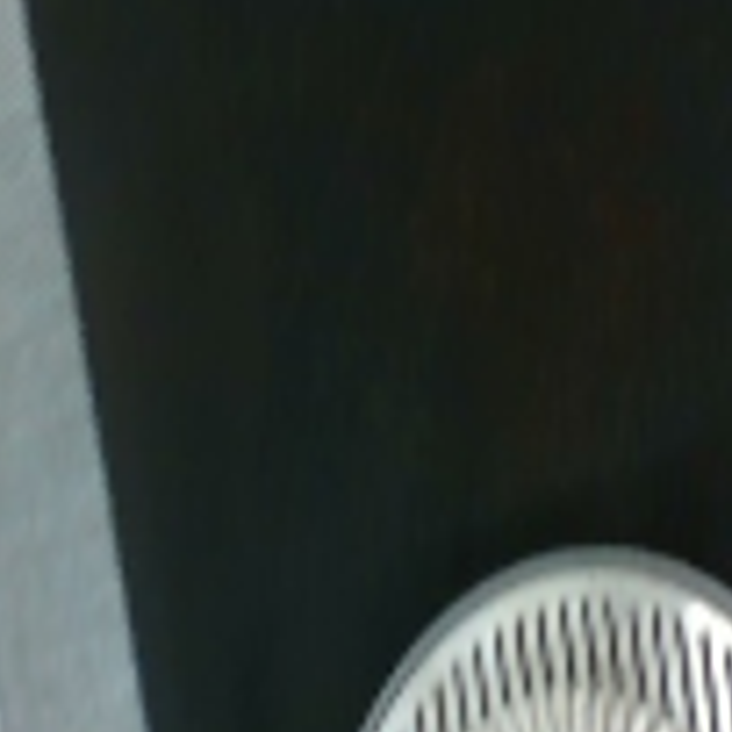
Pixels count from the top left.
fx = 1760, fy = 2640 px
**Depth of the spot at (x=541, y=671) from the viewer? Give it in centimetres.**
about 45.8 cm

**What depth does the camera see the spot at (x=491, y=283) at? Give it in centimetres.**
about 48.1 cm

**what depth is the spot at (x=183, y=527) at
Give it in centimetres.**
about 48.5 cm

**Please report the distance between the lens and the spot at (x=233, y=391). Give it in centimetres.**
about 48.4 cm

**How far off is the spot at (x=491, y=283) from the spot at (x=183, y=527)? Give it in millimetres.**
about 96 mm

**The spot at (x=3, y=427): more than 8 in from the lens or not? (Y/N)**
Y

